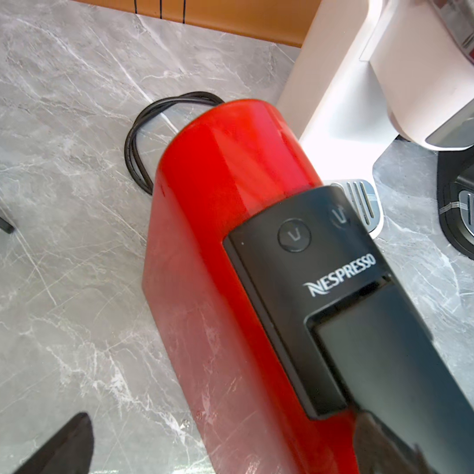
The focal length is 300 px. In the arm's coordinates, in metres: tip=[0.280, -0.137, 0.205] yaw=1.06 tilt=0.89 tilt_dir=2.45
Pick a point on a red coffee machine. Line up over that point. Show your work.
Red coffee machine: at (295, 337)
Going straight down, the gripper lands at: (181, 407)
Offset right in the image ≈ 0.021 m
Offset up in the image ≈ 0.026 m
Image right, in the arm's axes = (cos(yaw), sin(yaw)) = (cos(1.06), sin(1.06)) = (0.489, 0.872)
Image up, in the arm's axes = (-sin(yaw), cos(yaw)) = (-0.872, 0.489)
Move = offset right × image right + offset up × image up = 0.021 × (0.489, 0.872) + 0.026 × (-0.872, 0.489) = (-0.012, 0.031) m
New position = tip + move = (0.280, -0.137) + (-0.012, 0.031) = (0.268, -0.106) m
Length of the move = √((-0.012)² + 0.031²) = 0.033 m
Lined up before moving (within 0.02 m)? 0.033 ≥ 0.02, so no
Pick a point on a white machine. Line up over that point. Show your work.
White machine: at (427, 70)
Going straight down, the gripper lands at: (181, 407)
Offset right in the image ≈ 0.133 m
Offset up in the image ≈ 0.189 m
Image right, in the arm's axes = (cos(yaw), sin(yaw)) = (cos(1.06), sin(1.06)) = (0.489, 0.872)
Image up, in the arm's axes = (-sin(yaw), cos(yaw)) = (-0.872, 0.489)
Move = offset right × image right + offset up × image up = 0.133 × (0.489, 0.872) + 0.189 × (-0.872, 0.489) = (-0.100, 0.208) m
New position = tip + move = (0.280, -0.137) + (-0.100, 0.208) = (0.180, 0.071) m
Length of the move = √((-0.100)² + 0.208²) = 0.231 m
Lined up before moving (within 0.02 m)? 0.231 ≥ 0.02, so no
